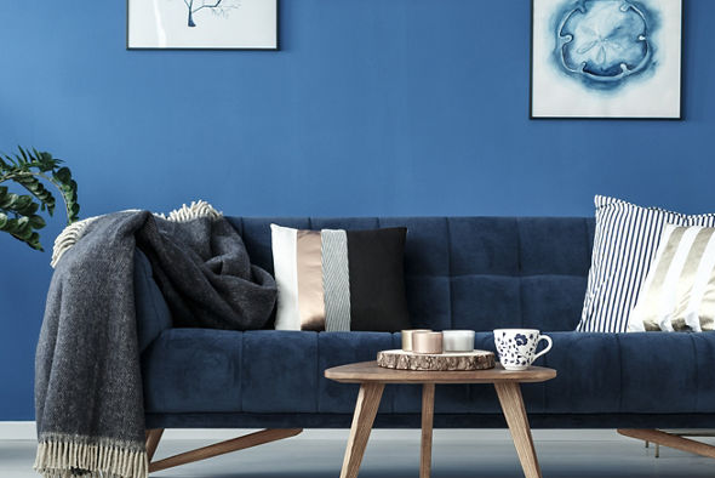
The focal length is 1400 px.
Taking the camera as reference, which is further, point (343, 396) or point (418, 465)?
point (418, 465)

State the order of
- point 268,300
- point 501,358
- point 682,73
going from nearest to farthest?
point 501,358
point 268,300
point 682,73

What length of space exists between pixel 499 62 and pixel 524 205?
50 cm

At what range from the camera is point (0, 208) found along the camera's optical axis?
4496mm

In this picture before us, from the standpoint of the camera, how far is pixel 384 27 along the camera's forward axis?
4849mm

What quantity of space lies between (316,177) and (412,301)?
0.73 m

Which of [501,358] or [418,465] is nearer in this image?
[501,358]

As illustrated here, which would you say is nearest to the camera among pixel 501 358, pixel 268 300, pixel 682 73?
pixel 501 358

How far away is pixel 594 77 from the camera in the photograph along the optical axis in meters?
4.83

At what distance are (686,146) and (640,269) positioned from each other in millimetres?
852

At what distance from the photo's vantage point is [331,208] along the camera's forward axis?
487 centimetres

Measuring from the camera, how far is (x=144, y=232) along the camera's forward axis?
12.4 feet

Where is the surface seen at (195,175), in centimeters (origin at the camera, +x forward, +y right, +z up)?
(487, -56, 22)

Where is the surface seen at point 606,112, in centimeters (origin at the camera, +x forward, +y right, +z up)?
(484, 86, 44)

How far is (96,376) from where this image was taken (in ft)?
11.9

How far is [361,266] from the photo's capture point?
420cm

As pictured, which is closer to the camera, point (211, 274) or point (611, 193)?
point (211, 274)

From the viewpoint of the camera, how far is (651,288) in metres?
4.06

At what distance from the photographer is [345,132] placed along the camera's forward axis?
4.87 m

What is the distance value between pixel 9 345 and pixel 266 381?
1.57 metres

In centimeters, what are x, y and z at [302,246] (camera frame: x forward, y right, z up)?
(421, -17, -2)

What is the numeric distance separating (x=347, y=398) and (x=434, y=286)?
0.78 metres

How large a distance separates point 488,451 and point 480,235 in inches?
28.9
